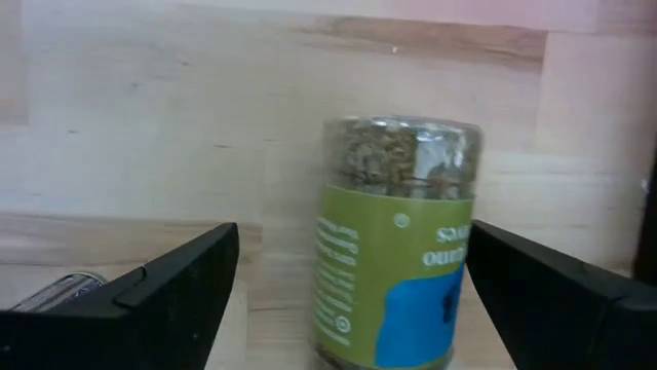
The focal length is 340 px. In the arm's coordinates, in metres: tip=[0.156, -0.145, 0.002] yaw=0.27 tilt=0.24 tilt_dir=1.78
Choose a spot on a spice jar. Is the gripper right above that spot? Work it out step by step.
Spice jar: pixel (399, 242)
Spot straight below the gripper: (359, 239)
Offset right in the image ~ 0.007 m
Offset up in the image ~ 0.007 m
Image right, in the arm's axes = (cos(yaw), sin(yaw)) = (cos(0.27), sin(0.27)) = (0.964, 0.267)
Image up, in the arm's axes = (-sin(yaw), cos(yaw)) = (-0.267, 0.964)
Move = offset right * image right + offset up * image up = 0.007 * (0.964, 0.267) + 0.007 * (-0.267, 0.964) = (0.005, 0.009) m
Goal = tip + move = (0.156, -0.145) + (0.005, 0.009) = (0.161, -0.136) m
Length of the move = sqrt(0.005**2 + 0.009**2) = 0.010 m
Lined up (within 0.02 m)? 0.010 < 0.02, so yes
